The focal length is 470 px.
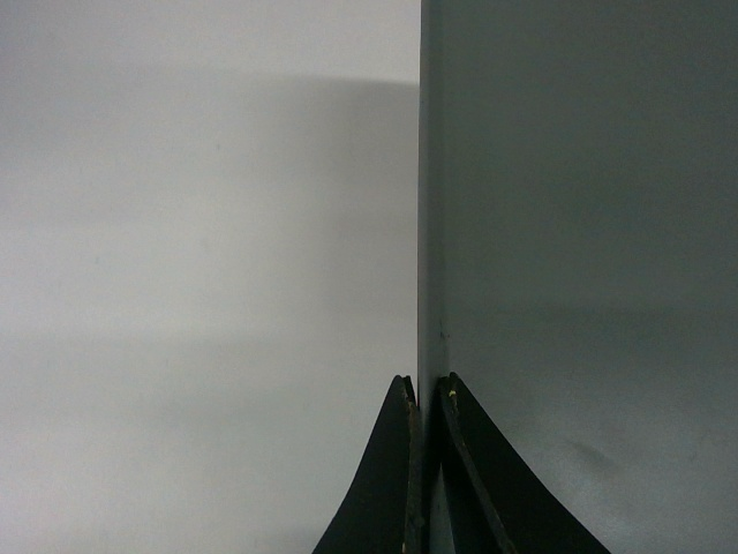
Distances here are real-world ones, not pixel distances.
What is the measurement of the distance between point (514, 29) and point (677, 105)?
0.06 m

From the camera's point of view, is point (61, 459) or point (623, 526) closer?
point (623, 526)

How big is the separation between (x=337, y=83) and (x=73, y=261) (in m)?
0.17

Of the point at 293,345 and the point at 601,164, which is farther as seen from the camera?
the point at 293,345

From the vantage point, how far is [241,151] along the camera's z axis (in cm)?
25.9

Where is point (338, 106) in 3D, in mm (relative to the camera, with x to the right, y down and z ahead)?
(-25, -107, 274)

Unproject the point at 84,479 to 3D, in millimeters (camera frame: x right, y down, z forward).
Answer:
(-122, 79, 191)

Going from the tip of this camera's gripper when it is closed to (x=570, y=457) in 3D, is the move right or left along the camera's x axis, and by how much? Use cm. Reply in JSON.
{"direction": "right", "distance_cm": 3.2}

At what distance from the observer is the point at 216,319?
0.22m

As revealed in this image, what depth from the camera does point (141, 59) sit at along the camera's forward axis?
0.28m

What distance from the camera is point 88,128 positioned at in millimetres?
255

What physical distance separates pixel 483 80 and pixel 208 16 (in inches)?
9.13

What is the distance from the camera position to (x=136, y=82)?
0.884 ft

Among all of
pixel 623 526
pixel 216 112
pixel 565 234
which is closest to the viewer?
pixel 623 526

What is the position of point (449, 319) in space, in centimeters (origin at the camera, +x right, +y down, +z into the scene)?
(1.9, 0.8, 12.6)

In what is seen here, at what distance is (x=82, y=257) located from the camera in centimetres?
22.7

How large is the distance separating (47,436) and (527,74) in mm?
229

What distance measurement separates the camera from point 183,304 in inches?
8.77

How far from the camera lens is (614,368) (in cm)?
10.6

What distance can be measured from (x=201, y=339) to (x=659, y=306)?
184 mm

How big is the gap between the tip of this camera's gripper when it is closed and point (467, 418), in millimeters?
18

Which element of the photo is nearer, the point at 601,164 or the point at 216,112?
the point at 601,164

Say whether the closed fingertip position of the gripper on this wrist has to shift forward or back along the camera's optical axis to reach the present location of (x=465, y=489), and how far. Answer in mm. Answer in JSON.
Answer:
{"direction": "back", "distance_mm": 23}

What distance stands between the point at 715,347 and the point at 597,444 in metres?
0.05

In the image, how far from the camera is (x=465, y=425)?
0.08m

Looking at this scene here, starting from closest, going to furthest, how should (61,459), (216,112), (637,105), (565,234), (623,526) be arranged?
(623,526)
(565,234)
(637,105)
(61,459)
(216,112)

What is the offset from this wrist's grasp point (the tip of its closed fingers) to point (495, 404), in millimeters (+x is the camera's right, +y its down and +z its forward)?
(17, 4, 6)
